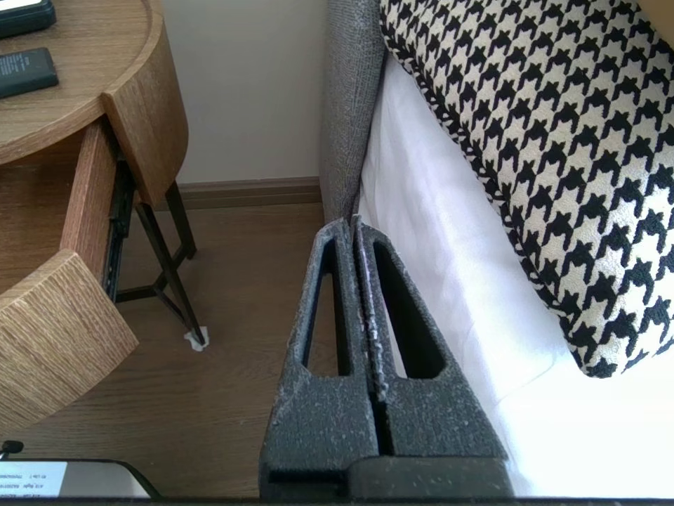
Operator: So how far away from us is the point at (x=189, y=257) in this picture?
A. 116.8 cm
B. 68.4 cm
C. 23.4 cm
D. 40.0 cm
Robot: A
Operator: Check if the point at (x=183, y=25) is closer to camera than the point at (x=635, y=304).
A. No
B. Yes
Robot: A
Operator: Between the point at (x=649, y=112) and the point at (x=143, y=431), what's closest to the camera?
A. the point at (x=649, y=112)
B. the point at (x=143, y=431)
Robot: A
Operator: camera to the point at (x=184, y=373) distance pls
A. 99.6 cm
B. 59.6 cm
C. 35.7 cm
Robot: A
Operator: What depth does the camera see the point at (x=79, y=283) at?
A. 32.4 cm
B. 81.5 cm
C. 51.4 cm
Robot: A
